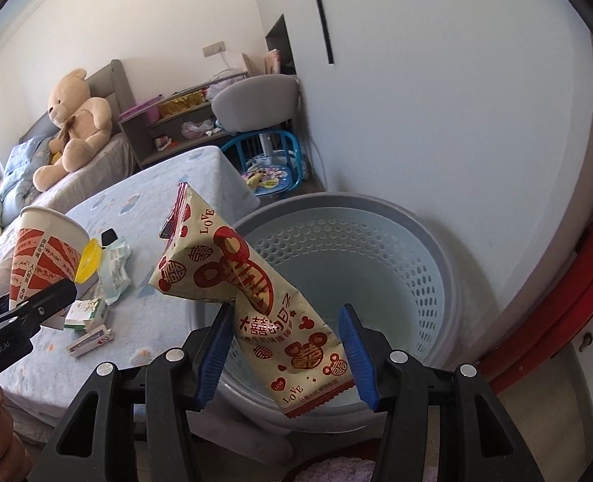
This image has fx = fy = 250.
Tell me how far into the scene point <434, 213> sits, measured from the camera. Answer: 28.6 cm
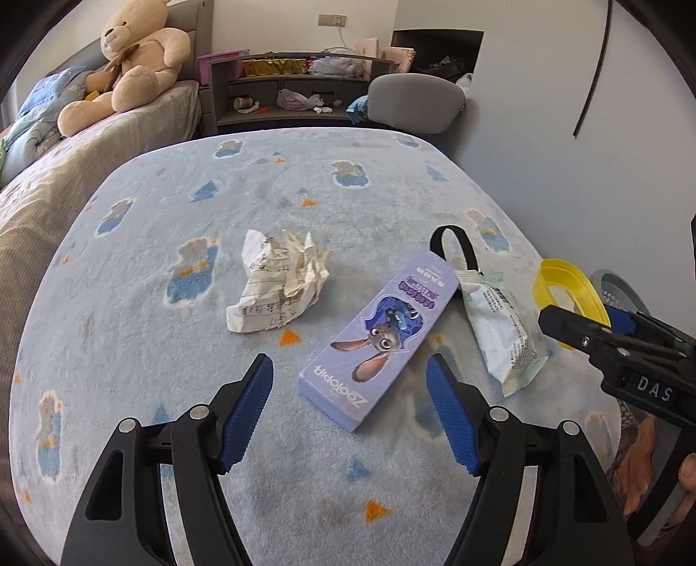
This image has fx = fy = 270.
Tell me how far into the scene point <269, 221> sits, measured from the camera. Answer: 26.4 cm
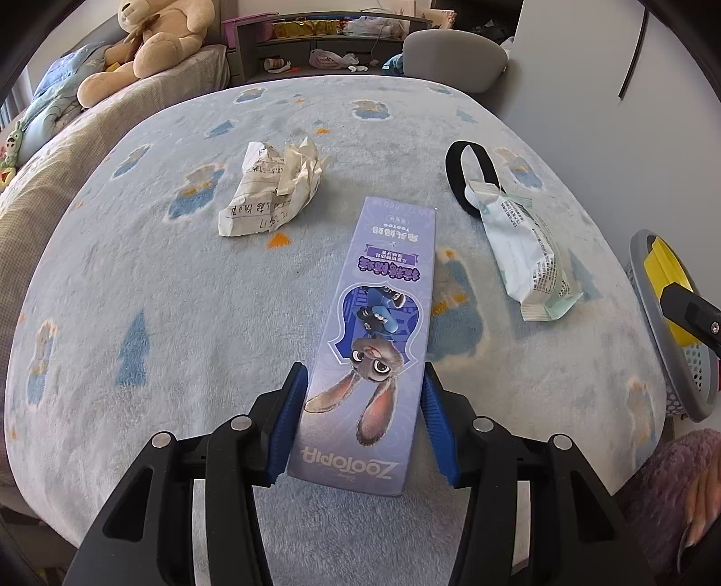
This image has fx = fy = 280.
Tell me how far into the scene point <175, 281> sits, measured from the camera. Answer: 15.6 cm
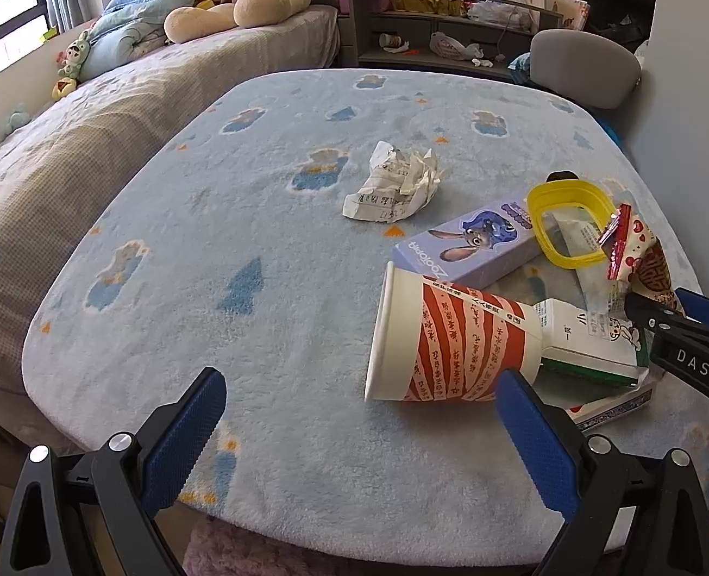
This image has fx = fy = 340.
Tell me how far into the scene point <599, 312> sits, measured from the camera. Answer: 18.1 cm
